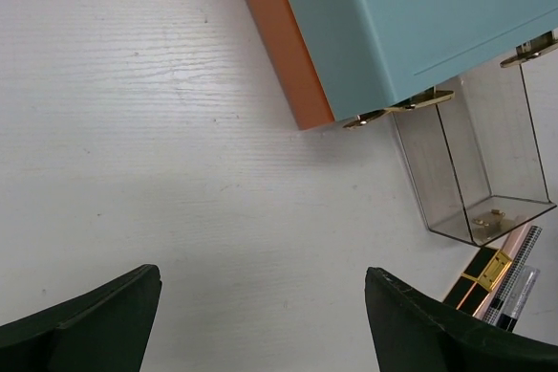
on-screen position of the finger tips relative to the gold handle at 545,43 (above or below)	Below
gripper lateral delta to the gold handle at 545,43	Right 0.162 meters
